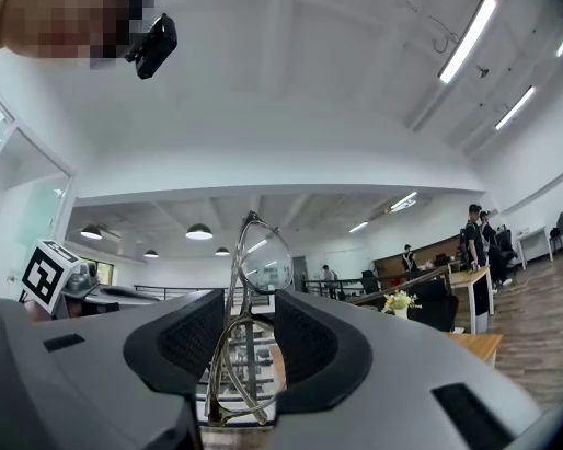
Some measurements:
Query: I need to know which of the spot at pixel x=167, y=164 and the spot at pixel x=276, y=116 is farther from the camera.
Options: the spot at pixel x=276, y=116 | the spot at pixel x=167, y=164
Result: the spot at pixel x=276, y=116
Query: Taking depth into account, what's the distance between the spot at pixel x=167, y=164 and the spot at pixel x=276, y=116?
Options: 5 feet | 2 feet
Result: 5 feet
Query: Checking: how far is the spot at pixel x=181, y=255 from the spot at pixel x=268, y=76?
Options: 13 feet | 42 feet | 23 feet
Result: 23 feet
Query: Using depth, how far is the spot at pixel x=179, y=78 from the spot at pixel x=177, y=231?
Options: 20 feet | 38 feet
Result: 20 feet
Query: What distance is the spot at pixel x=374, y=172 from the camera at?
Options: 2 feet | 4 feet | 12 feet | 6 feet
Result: 6 feet
